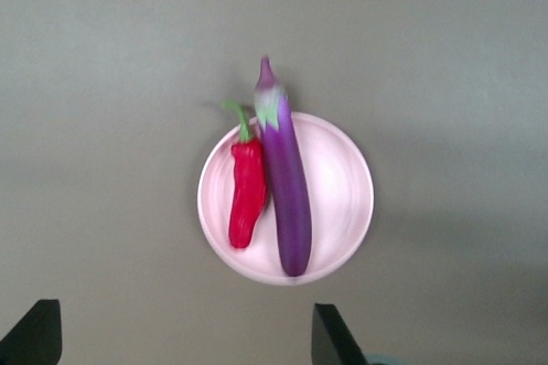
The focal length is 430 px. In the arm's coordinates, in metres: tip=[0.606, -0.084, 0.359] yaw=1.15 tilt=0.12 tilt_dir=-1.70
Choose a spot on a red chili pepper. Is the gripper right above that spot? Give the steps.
Red chili pepper: pixel (248, 172)
Going straight down, the gripper lands at: (239, 186)
Offset right in the picture ≈ 0.010 m
Offset up in the picture ≈ 0.017 m
Picture right, in the arm's axes = (cos(yaw), sin(yaw)) = (cos(1.15), sin(1.15)) = (0.408, 0.913)
Picture up, in the arm's axes = (-sin(yaw), cos(yaw)) = (-0.913, 0.408)
Move = offset right × picture right + offset up × picture up = 0.010 × (0.408, 0.913) + 0.017 × (-0.913, 0.408) = (-0.011, 0.016) m
Target = tip + move = (0.606, -0.084) + (-0.011, 0.016) = (0.595, -0.068) m
Length of the move = √((-0.011)² + 0.016²) = 0.019 m
Lined up (within 0.02 m)? 0.019 < 0.02, so yes
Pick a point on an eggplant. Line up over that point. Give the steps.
Eggplant: pixel (282, 157)
Going straight down, the gripper lands at: (239, 186)
Offset right in the picture ≈ 0.048 m
Offset up in the picture ≈ 0.036 m
Picture right, in the arm's axes = (cos(yaw), sin(yaw)) = (cos(1.15), sin(1.15)) = (0.408, 0.913)
Picture up, in the arm's axes = (-sin(yaw), cos(yaw)) = (-0.913, 0.408)
Move = offset right × picture right + offset up × picture up = 0.048 × (0.408, 0.913) + 0.036 × (-0.913, 0.408) = (-0.013, 0.059) m
Target = tip + move = (0.606, -0.084) + (-0.013, 0.059) = (0.593, -0.025) m
Length of the move = √((-0.013)² + 0.059²) = 0.060 m
Lined up to begin with (within 0.02 m)? 0.060 ≥ 0.02, so no
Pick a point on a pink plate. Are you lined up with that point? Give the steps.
Pink plate: pixel (339, 181)
Going straight down, the gripper lands at: (239, 186)
Offset right in the picture ≈ 0.114 m
Offset up in the picture ≈ 0.002 m
Picture right, in the arm's axes = (cos(yaw), sin(yaw)) = (cos(1.15), sin(1.15)) = (0.408, 0.913)
Picture up, in the arm's axes = (-sin(yaw), cos(yaw)) = (-0.913, 0.408)
Move = offset right × picture right + offset up × picture up = 0.114 × (0.408, 0.913) + 0.002 × (-0.913, 0.408) = (0.045, 0.105) m
Target = tip + move = (0.606, -0.084) + (0.045, 0.105) = (0.651, 0.021) m
Length of the move = √(0.045² + 0.105²) = 0.114 m
Lined up (within 0.02 m)? 0.114 ≥ 0.02, so no
